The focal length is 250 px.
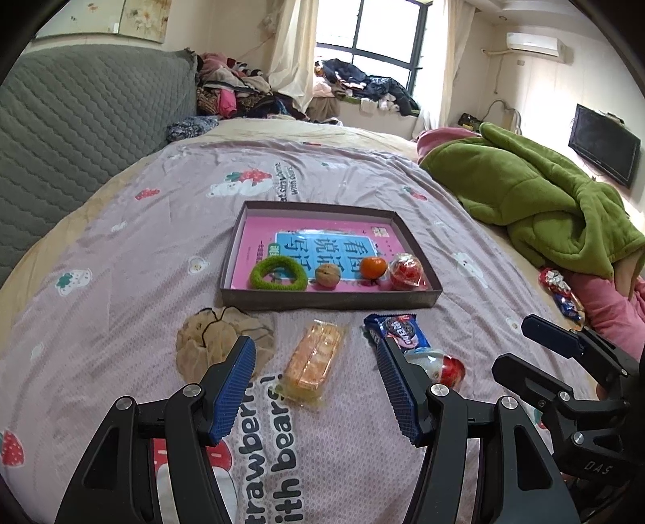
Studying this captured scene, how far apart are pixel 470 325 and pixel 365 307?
0.540 ft

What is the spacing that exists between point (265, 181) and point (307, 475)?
58.2cm

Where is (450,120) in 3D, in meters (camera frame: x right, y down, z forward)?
(1.630, -1.935, 2.329)

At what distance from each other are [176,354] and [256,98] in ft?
6.421

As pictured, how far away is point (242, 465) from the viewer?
0.521ft

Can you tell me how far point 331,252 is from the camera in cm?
40.1

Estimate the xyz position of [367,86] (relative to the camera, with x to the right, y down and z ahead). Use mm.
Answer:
(571, -2213, 2231)

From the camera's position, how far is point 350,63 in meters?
2.284

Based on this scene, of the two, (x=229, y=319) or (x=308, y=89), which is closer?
(x=229, y=319)

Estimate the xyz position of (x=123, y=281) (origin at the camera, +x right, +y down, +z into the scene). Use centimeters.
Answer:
(-28.5, 0.7, 28.3)

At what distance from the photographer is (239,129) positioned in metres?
1.094

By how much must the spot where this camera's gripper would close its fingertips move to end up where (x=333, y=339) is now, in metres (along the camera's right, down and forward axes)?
(0.015, 0.029, 0.115)

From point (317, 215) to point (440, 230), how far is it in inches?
11.09

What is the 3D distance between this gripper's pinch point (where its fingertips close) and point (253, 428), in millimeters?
132

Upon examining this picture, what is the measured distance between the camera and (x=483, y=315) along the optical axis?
323mm

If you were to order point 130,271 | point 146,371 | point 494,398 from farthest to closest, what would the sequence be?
1. point 130,271
2. point 494,398
3. point 146,371

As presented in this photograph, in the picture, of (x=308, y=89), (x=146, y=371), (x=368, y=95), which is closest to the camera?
(x=146, y=371)

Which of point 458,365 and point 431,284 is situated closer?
point 458,365

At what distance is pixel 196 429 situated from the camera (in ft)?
0.197

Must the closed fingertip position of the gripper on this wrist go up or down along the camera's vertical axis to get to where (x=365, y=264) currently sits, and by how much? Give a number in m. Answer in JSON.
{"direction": "up", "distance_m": 0.053}

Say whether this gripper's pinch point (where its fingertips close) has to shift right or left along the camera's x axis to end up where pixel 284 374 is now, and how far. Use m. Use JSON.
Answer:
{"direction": "left", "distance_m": 0.032}

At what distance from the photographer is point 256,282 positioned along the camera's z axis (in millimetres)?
305

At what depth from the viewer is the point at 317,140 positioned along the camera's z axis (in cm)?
103.7

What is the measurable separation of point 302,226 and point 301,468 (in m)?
0.379

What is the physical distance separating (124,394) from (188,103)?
5.445ft

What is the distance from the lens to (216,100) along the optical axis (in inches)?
51.79

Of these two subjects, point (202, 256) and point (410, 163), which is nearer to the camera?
point (202, 256)
